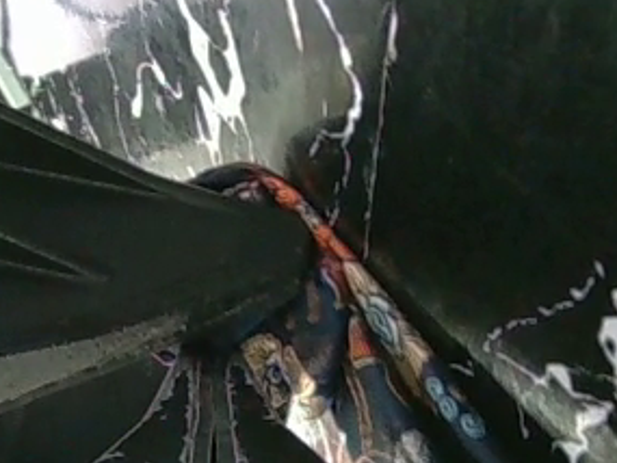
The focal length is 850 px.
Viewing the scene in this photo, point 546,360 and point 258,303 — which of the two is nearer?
point 546,360

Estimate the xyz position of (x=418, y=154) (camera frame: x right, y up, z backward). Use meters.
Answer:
(0.013, 0.010, -0.108)

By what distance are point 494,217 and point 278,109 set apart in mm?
53

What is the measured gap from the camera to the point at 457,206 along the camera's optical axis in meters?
0.105

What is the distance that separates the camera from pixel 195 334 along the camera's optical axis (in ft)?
0.435

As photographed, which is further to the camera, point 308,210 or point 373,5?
point 308,210

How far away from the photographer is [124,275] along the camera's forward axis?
0.416ft

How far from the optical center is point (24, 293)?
4.79 inches

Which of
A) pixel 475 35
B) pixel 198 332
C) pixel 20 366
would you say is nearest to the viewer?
pixel 475 35

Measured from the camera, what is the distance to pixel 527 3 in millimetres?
80

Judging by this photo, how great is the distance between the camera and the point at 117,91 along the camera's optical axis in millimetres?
236

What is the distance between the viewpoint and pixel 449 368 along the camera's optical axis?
0.409 feet

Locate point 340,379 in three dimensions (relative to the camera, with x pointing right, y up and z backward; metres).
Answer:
(0.005, -0.025, -0.142)

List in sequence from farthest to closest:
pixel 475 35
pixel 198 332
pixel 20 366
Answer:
pixel 198 332, pixel 20 366, pixel 475 35

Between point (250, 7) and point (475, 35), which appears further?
point (250, 7)

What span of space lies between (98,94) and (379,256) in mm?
159

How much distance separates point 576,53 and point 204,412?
0.064 meters

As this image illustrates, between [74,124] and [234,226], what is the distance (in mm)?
204

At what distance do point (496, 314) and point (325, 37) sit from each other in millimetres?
43

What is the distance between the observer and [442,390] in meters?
0.122

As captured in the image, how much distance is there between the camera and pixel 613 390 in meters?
0.093

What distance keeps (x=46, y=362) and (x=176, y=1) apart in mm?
79

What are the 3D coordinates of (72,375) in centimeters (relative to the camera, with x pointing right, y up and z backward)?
(-3.5, -2.1, -12.2)
